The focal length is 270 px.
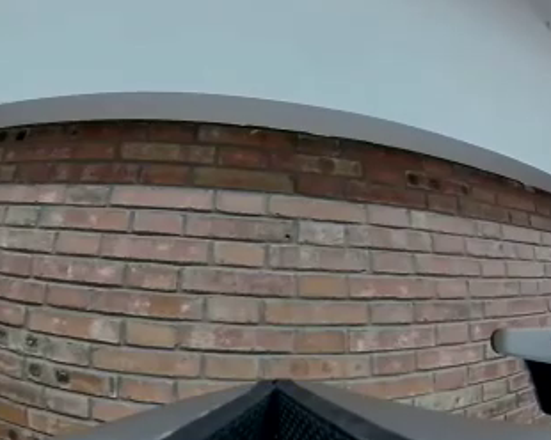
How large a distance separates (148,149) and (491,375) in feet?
3.513

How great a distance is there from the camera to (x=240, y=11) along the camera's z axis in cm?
57.3

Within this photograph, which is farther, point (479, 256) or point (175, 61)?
point (479, 256)

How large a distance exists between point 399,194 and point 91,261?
741mm

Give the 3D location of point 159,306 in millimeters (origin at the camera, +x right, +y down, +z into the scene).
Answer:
(-235, 172, 495)

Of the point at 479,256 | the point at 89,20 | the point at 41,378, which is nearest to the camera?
the point at 41,378

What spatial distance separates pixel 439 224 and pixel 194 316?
64.5 cm

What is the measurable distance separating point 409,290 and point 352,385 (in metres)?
0.258

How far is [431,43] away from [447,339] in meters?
0.823

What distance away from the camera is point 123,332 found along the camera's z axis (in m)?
0.467

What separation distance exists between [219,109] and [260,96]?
92mm

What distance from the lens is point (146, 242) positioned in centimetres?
52.9

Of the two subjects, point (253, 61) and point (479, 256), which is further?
point (479, 256)

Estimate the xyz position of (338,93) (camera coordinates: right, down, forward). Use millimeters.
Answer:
(133, -269, 536)

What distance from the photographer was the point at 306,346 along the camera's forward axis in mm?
515

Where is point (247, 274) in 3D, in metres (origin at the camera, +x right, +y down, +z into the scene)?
(-0.057, 0.112, 0.542)

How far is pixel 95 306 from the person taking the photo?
0.472m

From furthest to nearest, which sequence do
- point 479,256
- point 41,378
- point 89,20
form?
point 479,256
point 89,20
point 41,378

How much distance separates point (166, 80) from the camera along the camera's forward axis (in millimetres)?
483

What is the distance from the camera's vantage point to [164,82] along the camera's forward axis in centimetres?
48.1

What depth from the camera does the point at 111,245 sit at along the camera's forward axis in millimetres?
514

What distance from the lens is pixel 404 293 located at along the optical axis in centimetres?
58.1
